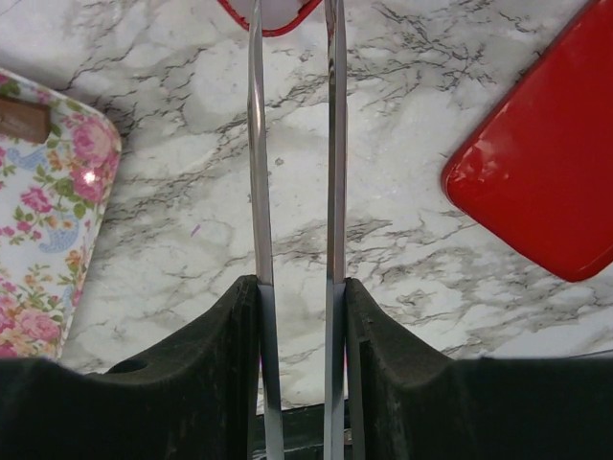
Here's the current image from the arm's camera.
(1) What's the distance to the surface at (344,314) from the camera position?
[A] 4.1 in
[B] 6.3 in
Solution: A
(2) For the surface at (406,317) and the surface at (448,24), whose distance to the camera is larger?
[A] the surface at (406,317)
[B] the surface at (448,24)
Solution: A
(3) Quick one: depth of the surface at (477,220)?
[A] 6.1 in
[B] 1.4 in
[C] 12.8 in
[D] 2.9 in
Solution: C
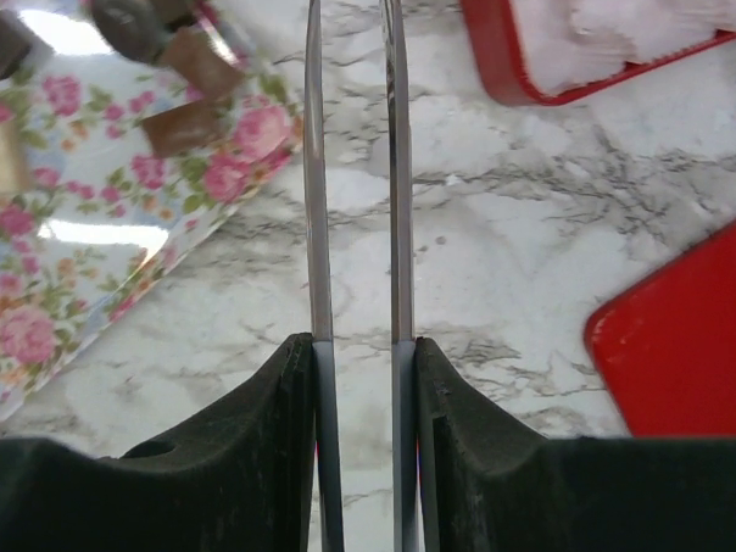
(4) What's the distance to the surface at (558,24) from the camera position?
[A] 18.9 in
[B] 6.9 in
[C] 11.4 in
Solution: C
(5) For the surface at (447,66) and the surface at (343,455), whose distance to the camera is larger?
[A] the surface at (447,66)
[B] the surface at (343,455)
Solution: B
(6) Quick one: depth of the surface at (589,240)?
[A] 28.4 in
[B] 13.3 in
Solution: B
